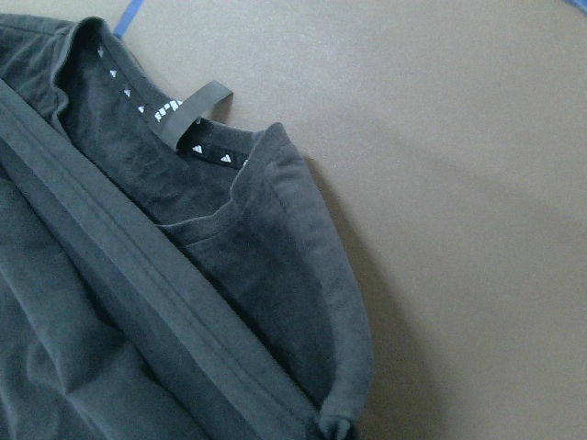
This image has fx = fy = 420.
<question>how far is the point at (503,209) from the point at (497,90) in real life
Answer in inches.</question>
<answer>2.3</answer>
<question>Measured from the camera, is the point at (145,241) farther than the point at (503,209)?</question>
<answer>yep</answer>
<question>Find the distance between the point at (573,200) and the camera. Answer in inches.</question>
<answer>7.5</answer>
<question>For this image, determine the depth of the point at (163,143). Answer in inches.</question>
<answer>10.6</answer>
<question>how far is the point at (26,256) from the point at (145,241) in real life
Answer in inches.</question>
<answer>3.5</answer>
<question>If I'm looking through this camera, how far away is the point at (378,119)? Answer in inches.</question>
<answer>9.0</answer>
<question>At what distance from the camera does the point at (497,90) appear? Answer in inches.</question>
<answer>8.2</answer>
